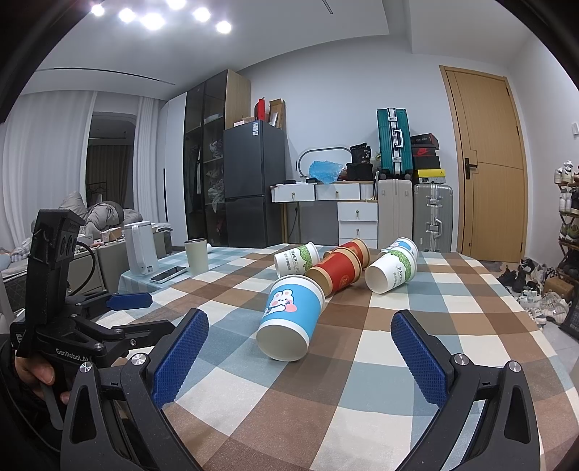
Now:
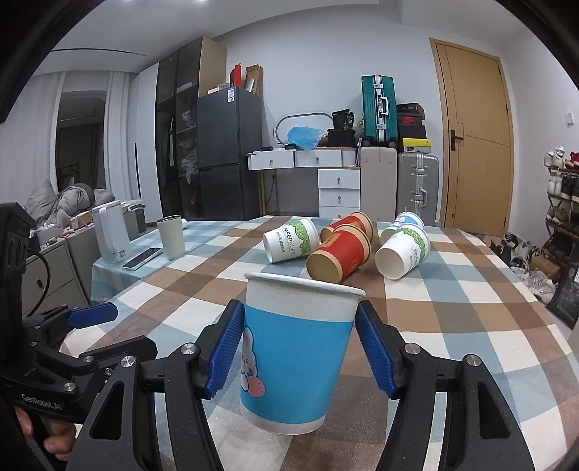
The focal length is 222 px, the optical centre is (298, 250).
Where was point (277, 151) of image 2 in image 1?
[299, 184]
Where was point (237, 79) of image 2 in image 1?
[261, 113]
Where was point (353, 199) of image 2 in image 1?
[371, 231]
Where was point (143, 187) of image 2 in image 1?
[170, 212]
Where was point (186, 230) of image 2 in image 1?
[211, 254]
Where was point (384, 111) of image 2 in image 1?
[399, 144]
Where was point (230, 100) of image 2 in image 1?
[254, 133]
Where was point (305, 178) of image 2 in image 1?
[326, 211]
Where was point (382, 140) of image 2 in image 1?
[398, 172]
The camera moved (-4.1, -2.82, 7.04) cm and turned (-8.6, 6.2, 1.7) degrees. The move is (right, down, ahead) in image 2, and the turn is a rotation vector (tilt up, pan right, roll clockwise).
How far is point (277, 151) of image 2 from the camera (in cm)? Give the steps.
Same point in image 1: (299, 184)
Lens distortion: too large to triangulate
Depth by eye: about 177.5 cm
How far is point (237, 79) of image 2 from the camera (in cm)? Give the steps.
Same point in image 1: (261, 113)
Lens distortion: too large to triangulate
Depth by eye: about 186.6 cm
